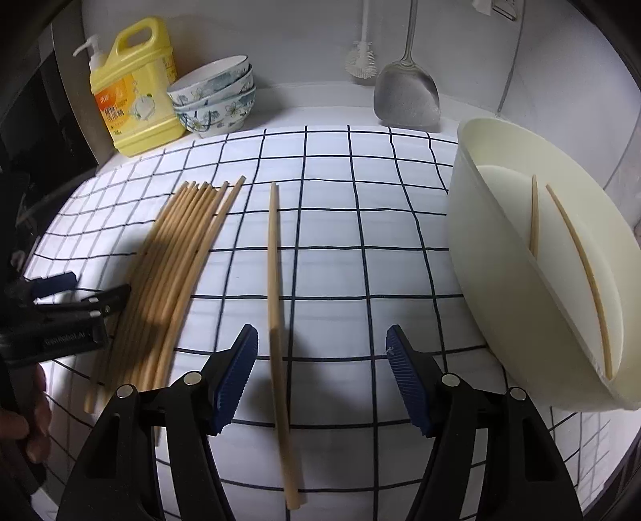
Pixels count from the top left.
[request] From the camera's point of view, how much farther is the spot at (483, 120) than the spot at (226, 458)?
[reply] 6 cm
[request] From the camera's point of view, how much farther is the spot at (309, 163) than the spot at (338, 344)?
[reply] 9 cm
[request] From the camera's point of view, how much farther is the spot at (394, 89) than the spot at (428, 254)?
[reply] 7 cm
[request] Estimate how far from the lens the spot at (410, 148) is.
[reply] 23 cm
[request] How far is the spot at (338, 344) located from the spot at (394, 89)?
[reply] 30 cm
